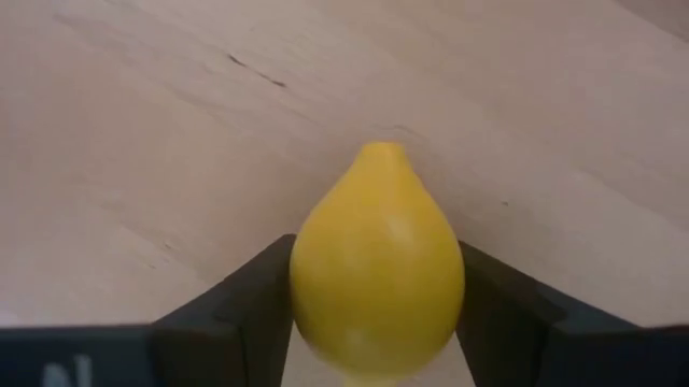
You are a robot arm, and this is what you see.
Need depth of the spot at pixel (530, 69) from the camera. -> about 10.6 centimeters
Depth to the spot at pixel (538, 155), please. -> about 10.7 centimeters
how far away is the spot at pixel (41, 92) from the camera in this shot -> about 11.7 centimeters
Is the spot at pixel (89, 55) located more distant from the camera compared to the spot at pixel (208, 303)? -> yes
camera to the spot at pixel (198, 232) distance pls -> about 11.6 centimeters
Give me the range from the camera to the spot at pixel (377, 98). -> about 10.9 centimeters
Can you measure the spot at pixel (377, 98) to the spot at pixel (89, 55)? -> about 9.7 centimeters
